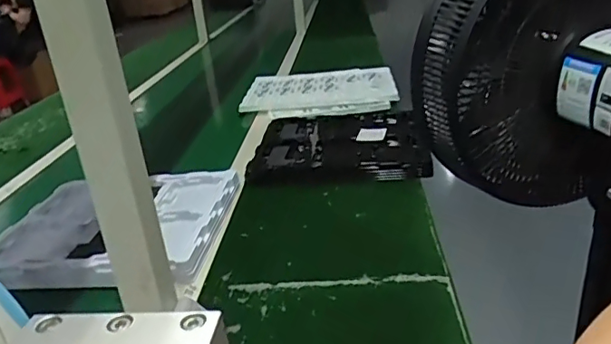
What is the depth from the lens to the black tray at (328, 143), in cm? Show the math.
Opposite edges: (246, 167), (433, 164)
True size across the view ≈ 35.9 cm
Size in pixels = √((433 - 246)² + (167 - 164)²) = 187 px
Focal length ≈ 520 px
Depth = focal length × true size / size in pixels = 520 × 35.9 / 187 = 99.8 cm
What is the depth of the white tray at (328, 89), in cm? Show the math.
Opposite edges: (239, 104), (398, 91)
True size across the view ≈ 40.9 cm
Size in pixels = √((398 - 239)² + (104 - 91)²) = 160 px
Depth = focal length × true size / size in pixels = 520 × 40.9 / 160 = 132.9 cm
